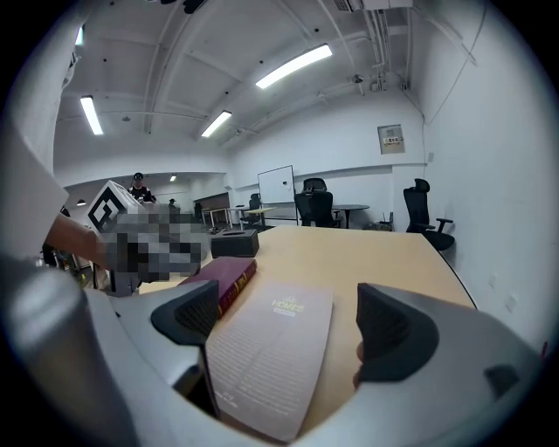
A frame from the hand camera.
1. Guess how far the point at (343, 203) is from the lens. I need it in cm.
approximately 267.8 cm
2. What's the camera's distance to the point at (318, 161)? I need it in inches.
approximately 107.2 in
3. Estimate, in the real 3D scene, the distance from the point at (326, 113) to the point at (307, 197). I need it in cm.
approximately 225.0 cm
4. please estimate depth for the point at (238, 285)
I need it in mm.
approximately 314 mm
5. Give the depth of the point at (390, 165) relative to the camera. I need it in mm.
approximately 1944 mm
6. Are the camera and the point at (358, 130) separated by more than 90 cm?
yes
